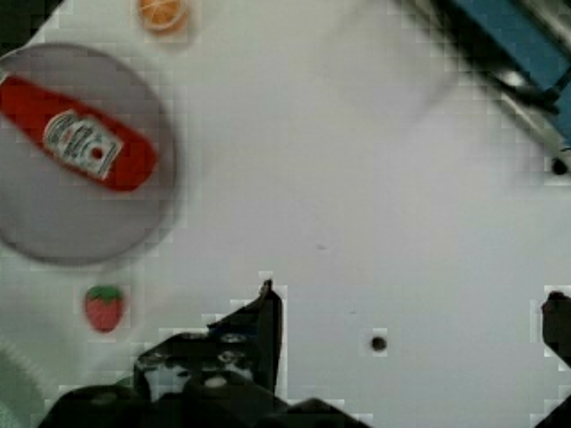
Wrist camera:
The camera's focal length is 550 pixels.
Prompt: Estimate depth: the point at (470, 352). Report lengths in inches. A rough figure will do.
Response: About 24 inches

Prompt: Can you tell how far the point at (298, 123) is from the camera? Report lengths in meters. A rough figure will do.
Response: About 0.62 meters

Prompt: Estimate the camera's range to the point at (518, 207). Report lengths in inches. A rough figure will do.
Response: About 24 inches

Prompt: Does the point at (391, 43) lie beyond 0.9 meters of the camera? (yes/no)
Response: No

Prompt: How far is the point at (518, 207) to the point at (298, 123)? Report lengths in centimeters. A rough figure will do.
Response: About 27 centimeters

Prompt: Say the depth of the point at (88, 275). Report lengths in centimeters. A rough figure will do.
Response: About 62 centimeters

